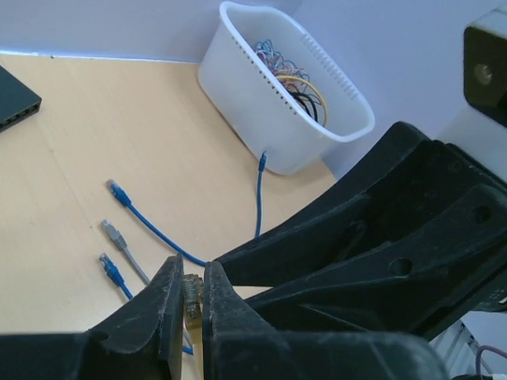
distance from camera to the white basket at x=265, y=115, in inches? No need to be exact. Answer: 25
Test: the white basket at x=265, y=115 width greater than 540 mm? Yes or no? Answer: No.
